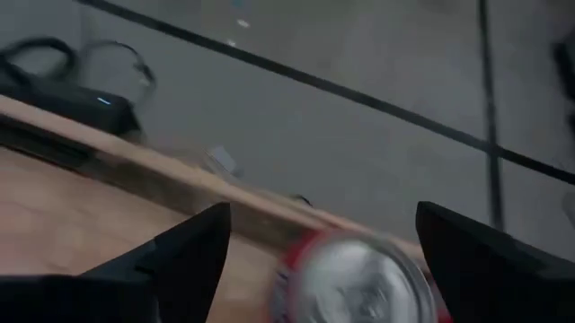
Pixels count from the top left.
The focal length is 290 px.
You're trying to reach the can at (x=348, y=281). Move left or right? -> Right.
